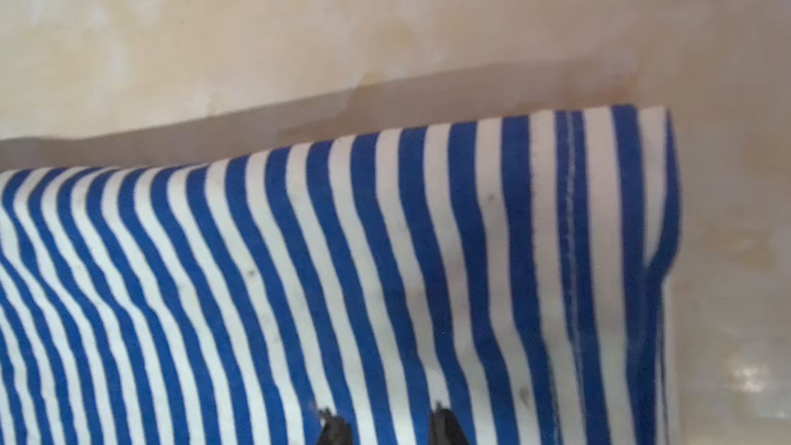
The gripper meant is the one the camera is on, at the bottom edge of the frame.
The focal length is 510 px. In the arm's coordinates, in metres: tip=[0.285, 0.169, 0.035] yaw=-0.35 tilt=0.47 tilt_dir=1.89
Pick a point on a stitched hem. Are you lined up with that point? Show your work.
Stitched hem: at (567, 268)
Where the gripper would land: (411, 387)
Offset right in the picture: about 0.031 m
Offset up in the picture: about 0.031 m
Picture right, in the arm's axes = (cos(yaw), sin(yaw)) = (cos(-0.35), sin(-0.35)) = (0.939, -0.343)
Picture up, in the arm's axes = (-sin(yaw), cos(yaw)) = (0.343, 0.939)
Move = offset right * picture right + offset up * picture up = 0.031 * (0.939, -0.343) + 0.031 * (0.343, 0.939) = (0.040, 0.018) m
Target = tip + move = (0.285, 0.169) + (0.040, 0.018) = (0.325, 0.187) m
Distance to move = sqrt(0.040^2 + 0.018^2) = 0.044 m
Lined up (within 0.02 m)? 0.044 >= 0.02, so no
